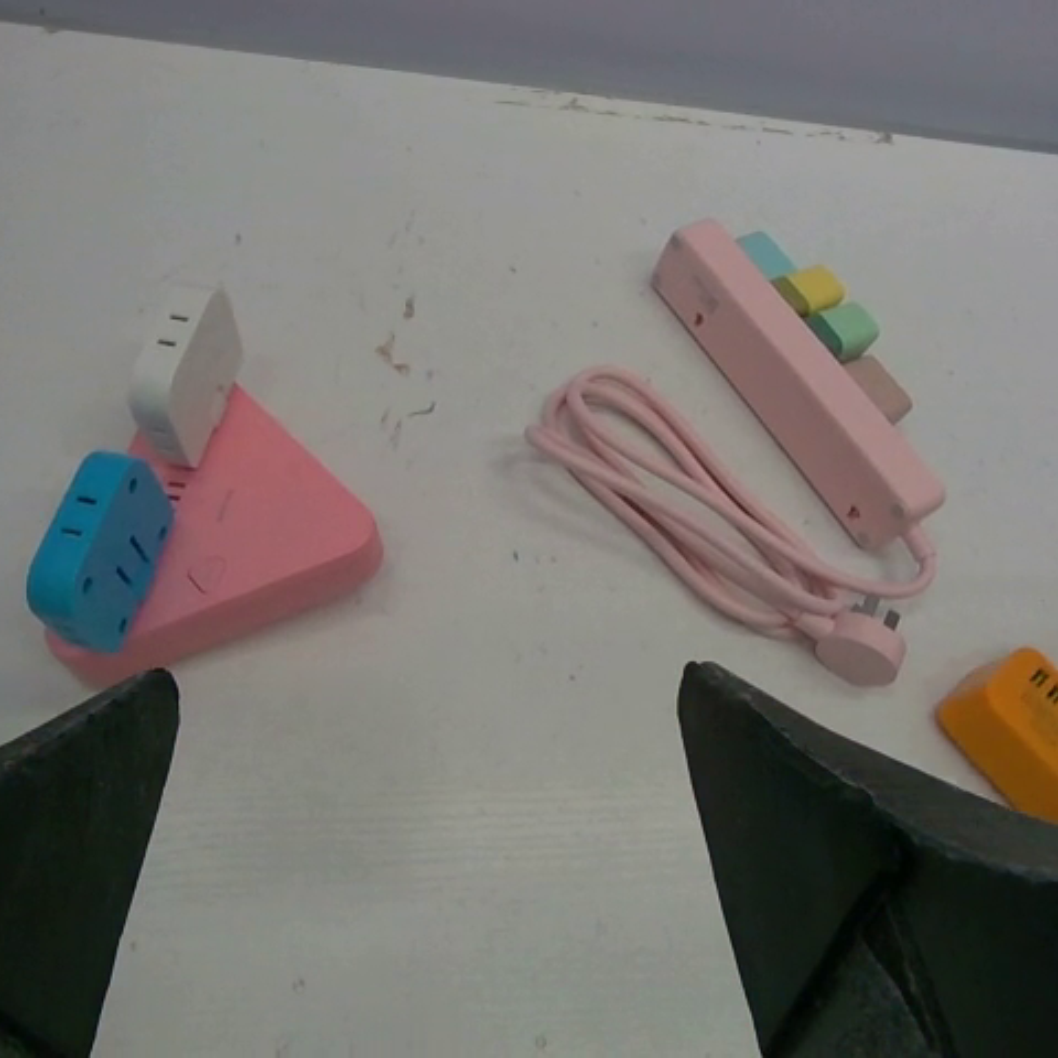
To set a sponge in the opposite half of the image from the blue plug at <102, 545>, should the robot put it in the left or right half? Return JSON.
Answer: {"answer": "right"}
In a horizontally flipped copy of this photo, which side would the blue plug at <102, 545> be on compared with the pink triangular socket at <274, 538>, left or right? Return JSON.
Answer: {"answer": "right"}
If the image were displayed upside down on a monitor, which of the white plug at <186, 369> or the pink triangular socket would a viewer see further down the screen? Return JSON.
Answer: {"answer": "the white plug"}
